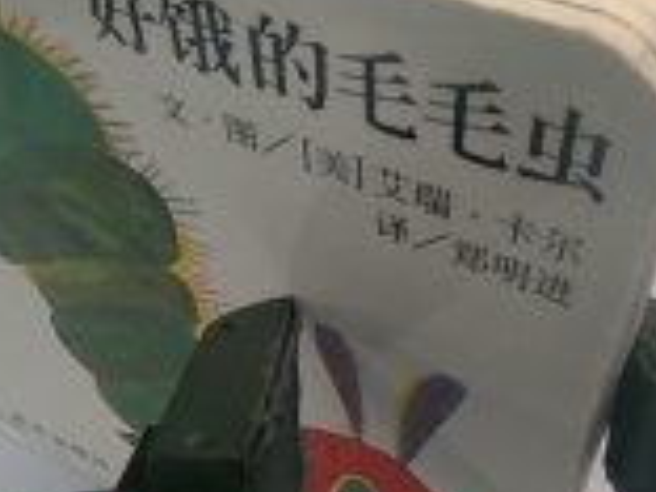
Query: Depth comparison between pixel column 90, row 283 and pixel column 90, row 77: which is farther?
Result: pixel column 90, row 283
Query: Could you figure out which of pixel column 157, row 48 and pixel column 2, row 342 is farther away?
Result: pixel column 2, row 342
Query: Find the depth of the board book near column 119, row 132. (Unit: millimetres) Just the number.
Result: 91
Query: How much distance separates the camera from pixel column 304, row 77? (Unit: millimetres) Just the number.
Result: 74
